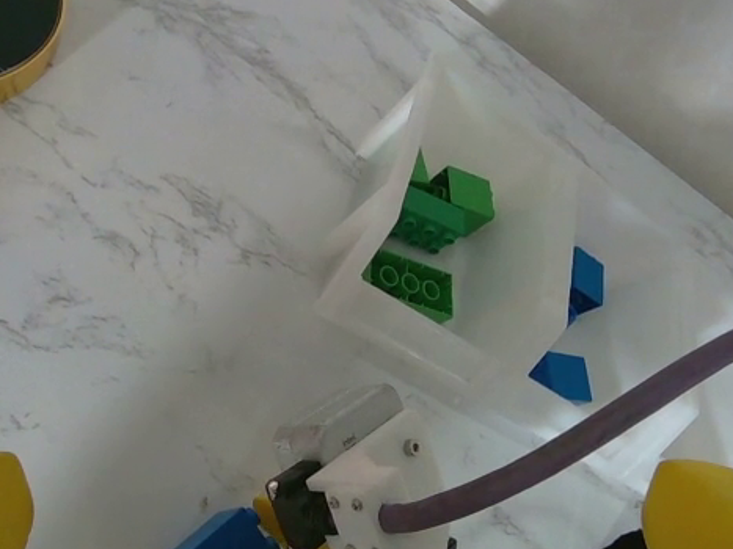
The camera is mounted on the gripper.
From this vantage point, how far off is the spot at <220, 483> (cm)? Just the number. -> 29
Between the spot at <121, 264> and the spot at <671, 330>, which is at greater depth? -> spot at <671, 330>
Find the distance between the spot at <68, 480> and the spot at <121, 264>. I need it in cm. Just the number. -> 11
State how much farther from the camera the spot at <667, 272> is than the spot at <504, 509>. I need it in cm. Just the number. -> 7
